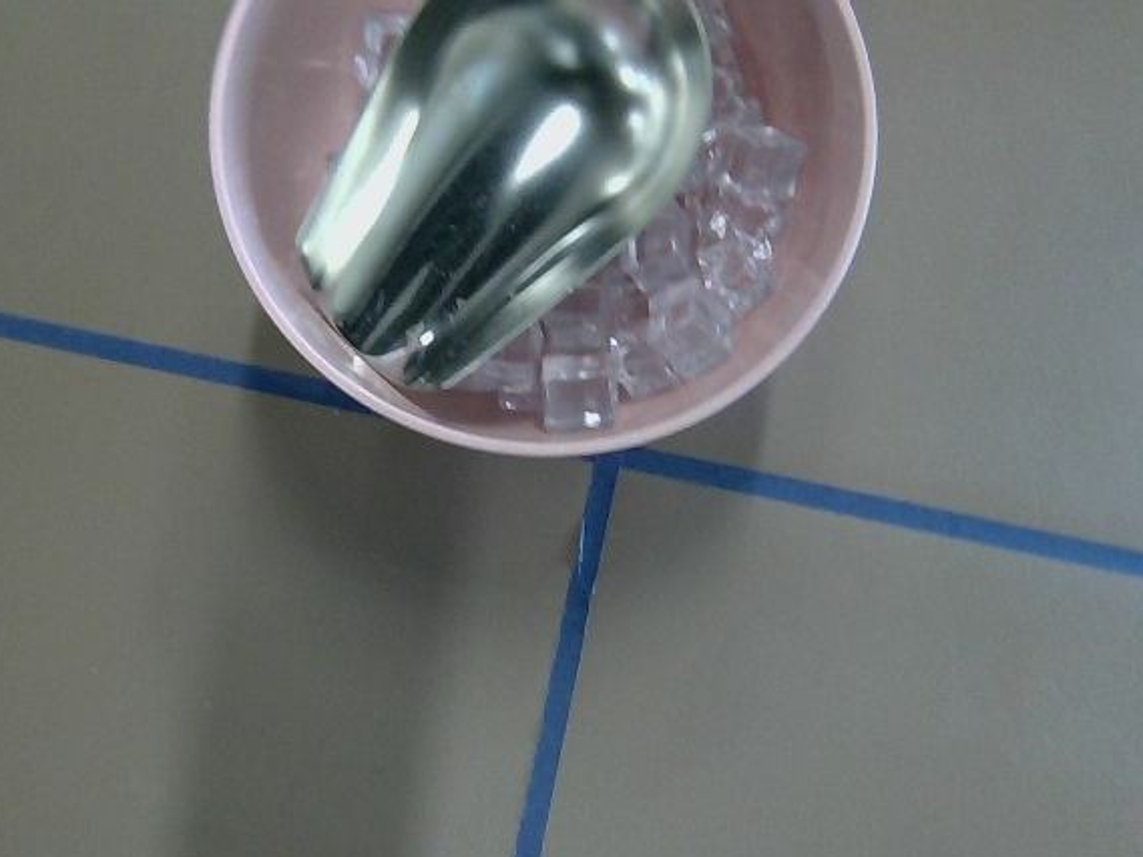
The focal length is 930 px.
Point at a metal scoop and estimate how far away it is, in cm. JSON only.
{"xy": [527, 131], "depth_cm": 29.3}
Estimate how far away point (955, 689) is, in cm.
35.8
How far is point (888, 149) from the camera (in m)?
0.375
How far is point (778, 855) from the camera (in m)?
0.354
